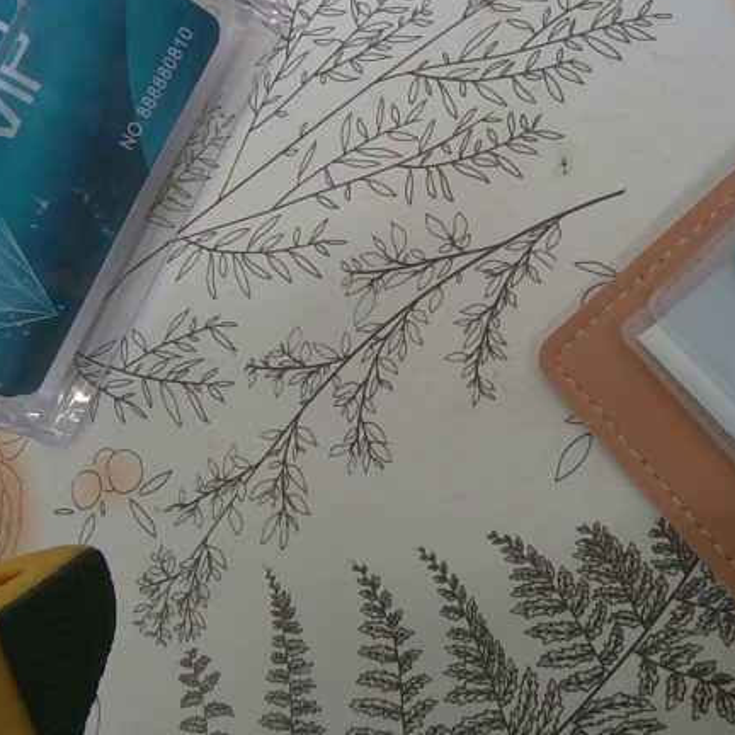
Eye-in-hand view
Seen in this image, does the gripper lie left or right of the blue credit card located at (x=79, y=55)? Right.
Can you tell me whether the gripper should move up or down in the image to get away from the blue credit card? Down.
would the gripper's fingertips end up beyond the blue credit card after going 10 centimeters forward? Yep.
